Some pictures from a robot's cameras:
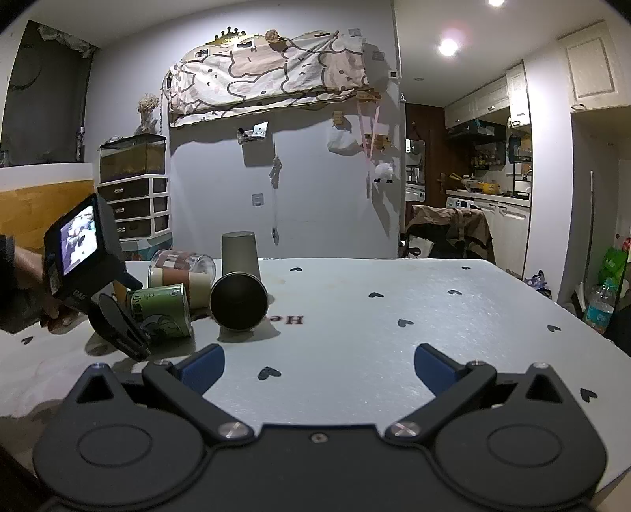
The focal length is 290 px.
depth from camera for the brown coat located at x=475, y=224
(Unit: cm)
About 128.5 cm from the camera.

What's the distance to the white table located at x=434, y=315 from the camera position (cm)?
It's roughly 44.3 cm from the lens.

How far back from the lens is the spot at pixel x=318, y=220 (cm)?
About 135.4 cm from the camera.

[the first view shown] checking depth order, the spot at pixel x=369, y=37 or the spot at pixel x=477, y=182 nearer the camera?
The spot at pixel x=369, y=37, it seems.

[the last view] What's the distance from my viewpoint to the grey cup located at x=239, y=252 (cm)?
It's 50.6 cm away.

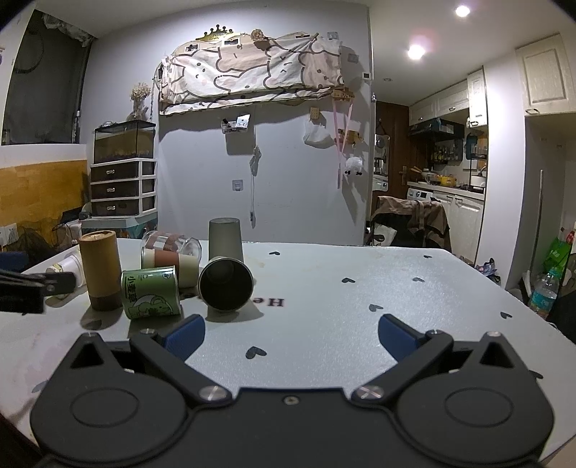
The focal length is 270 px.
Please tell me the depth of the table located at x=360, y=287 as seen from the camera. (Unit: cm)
50.3 cm, roughly.

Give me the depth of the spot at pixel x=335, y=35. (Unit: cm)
Approximately 107.3 cm.

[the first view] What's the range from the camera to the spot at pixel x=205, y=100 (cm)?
113.6 cm or so.

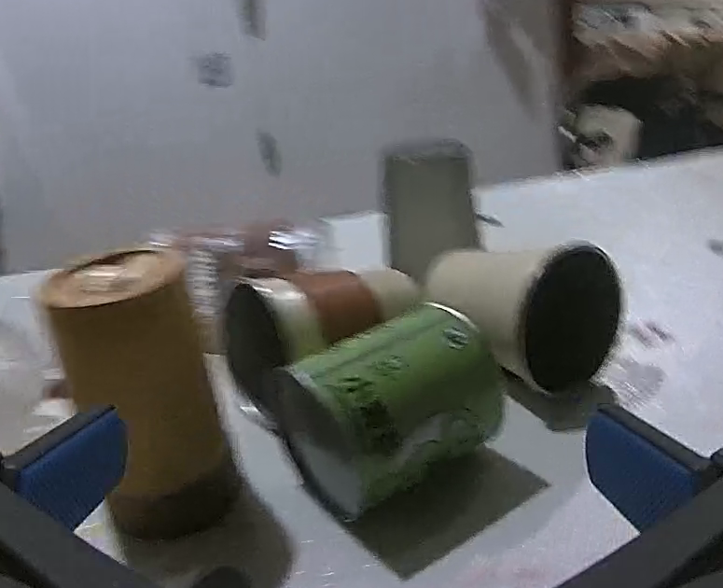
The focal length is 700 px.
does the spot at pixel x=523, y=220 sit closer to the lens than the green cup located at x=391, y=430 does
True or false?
false

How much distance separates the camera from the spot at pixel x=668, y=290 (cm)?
47.2 cm from the camera.

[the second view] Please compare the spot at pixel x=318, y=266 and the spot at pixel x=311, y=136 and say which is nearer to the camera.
The spot at pixel x=318, y=266 sits closer.

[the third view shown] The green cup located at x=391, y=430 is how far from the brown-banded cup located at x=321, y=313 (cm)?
They're about 10.1 cm apart.

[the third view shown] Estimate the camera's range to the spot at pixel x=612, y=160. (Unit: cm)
About 133.9 cm.

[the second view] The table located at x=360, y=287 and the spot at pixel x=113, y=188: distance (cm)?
It's about 125.4 cm.

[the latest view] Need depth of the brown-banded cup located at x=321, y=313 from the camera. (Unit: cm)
36.6 cm.

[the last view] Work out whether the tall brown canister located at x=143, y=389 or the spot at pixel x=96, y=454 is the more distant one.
The tall brown canister located at x=143, y=389.

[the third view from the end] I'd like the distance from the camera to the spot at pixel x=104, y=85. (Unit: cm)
It's about 109.9 cm away.

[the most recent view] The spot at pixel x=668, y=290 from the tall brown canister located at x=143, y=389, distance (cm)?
Around 36.9 cm.

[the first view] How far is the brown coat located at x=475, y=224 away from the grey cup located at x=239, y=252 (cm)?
It's about 120.0 cm.

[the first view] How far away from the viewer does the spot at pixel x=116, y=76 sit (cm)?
It's roughly 108.9 cm from the lens.

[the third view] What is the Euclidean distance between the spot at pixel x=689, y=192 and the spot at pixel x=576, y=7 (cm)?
It comes to 290.2 cm.

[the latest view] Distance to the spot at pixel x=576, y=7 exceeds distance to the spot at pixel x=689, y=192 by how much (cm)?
248.5 cm.

